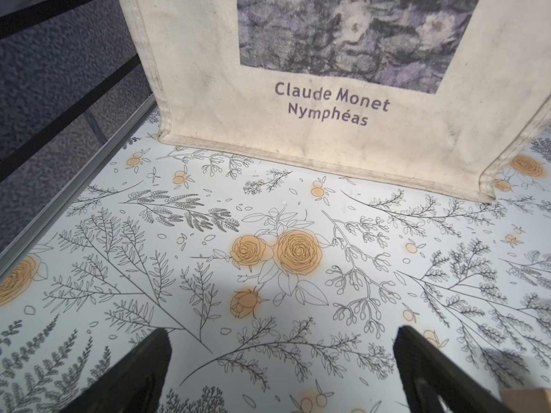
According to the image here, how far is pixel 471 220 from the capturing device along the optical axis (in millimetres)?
216

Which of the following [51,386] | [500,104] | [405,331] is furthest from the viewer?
[500,104]

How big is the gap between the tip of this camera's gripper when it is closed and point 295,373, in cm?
6.8

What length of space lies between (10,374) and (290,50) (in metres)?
0.275

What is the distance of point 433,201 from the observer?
22.8 centimetres

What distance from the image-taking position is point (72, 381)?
13.9 cm

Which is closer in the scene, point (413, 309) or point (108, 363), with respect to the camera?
point (108, 363)

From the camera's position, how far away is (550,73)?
0.166 metres

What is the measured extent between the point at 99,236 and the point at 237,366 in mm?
150

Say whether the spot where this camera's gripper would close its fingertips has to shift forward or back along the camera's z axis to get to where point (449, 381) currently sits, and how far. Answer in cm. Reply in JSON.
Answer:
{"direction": "back", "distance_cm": 3.3}

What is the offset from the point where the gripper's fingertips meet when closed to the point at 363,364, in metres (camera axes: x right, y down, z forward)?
(0.054, 0.044, 0.052)

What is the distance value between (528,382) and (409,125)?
0.190 meters

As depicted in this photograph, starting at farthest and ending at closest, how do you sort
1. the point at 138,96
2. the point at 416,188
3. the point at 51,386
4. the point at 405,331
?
the point at 138,96 > the point at 416,188 > the point at 51,386 > the point at 405,331

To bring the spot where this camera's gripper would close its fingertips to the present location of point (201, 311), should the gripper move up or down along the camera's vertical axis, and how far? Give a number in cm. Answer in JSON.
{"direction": "down", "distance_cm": 1.9}

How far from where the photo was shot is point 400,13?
0.535 ft

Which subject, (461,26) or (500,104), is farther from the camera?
(500,104)

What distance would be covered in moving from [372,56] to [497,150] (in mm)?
146

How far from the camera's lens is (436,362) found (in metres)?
0.068

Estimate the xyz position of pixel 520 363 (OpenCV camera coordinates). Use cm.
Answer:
(16.1, 9.7, 14.9)

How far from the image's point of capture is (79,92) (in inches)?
11.60

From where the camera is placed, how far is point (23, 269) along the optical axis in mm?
178

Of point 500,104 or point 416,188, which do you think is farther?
point 416,188

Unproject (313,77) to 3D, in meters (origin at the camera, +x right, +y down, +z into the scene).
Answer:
(0.033, -0.105, 0.200)

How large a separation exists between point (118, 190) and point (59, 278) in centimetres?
8.2

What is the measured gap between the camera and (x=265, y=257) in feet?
0.619

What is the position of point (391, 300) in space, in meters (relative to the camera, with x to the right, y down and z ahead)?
(0.086, 0.065, 0.171)

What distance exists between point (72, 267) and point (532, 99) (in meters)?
0.379
